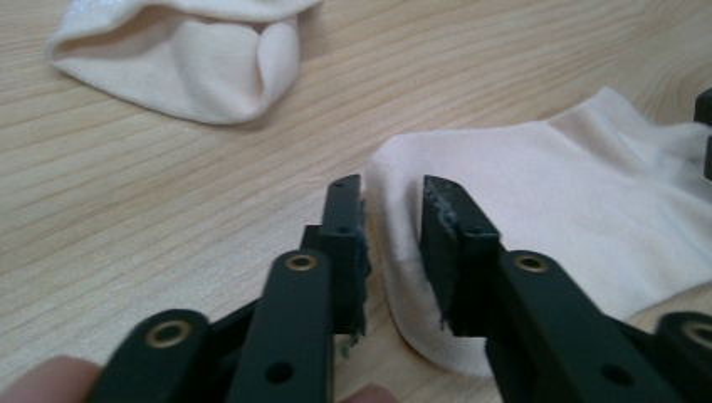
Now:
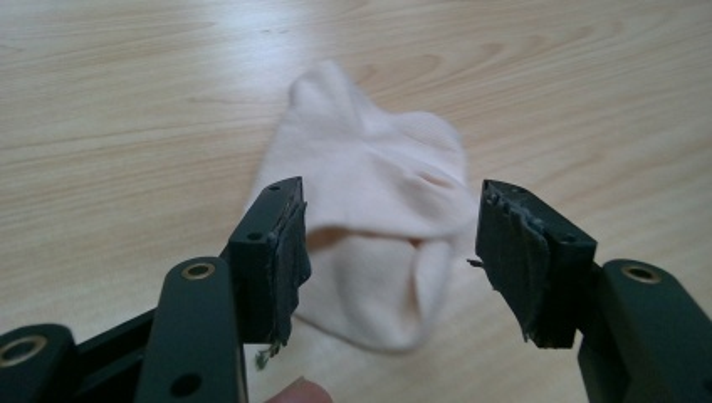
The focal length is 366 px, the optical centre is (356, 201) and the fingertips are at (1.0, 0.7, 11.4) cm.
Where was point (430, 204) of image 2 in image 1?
out of view
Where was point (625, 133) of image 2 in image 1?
out of view
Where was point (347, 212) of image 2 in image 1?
out of view
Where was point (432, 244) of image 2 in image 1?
[272, 25]
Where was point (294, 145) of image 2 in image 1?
out of view
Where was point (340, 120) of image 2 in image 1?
out of view
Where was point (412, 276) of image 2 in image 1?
[256, 56]
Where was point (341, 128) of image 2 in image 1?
out of view
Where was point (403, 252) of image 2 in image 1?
[246, 35]
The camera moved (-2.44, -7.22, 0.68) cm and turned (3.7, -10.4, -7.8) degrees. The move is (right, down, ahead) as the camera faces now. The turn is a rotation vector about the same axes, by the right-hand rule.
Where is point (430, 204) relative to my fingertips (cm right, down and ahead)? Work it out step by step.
Same point in image 1: out of view, so can't triangulate
Depth ~ 13.7 cm
Right of the camera = (x - centre x) * depth / focal length = (430 - 356) * 13.7 / 366 = 2.8 cm
Down from the camera = (y - centre y) * depth / focal length = (204 - 201) * 13.7 / 366 = 0.1 cm
Offset = (right, down, depth) - fingertips = (2.8, 0.1, 13.7) - (1.0, 0.7, 11.4) = (1.8, -0.6, 2.3) cm
Between the fingers? no
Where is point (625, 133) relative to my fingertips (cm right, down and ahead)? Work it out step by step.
Same point in image 1: out of view, so can't triangulate
Depth ~ 20.5 cm
Right of the camera ~ 15.3 cm
Down from the camera ~ -3.9 cm
Offset = (right, down, depth) - fingertips = (15.3, -3.9, 20.5) - (1.0, 0.7, 11.4) = (14.3, -4.6, 9.1) cm
Between the fingers? no
